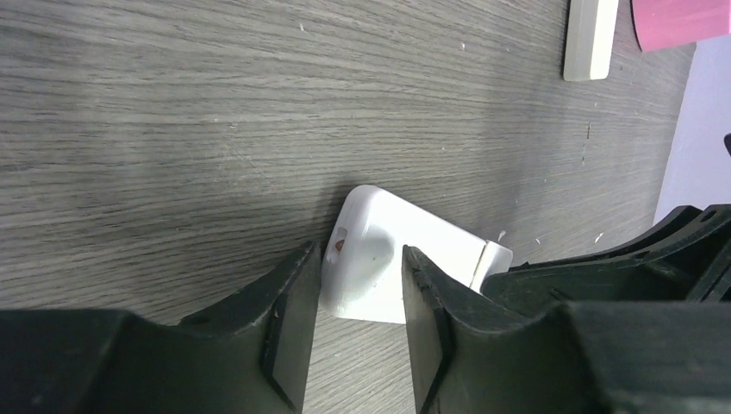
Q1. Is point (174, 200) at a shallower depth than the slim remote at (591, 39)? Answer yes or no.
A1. Yes.

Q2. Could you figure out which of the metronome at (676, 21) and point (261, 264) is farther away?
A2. metronome at (676, 21)

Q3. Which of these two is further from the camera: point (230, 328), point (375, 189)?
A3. point (375, 189)

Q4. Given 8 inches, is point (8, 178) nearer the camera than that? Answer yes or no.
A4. Yes.

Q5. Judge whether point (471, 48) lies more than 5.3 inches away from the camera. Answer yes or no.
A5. Yes.

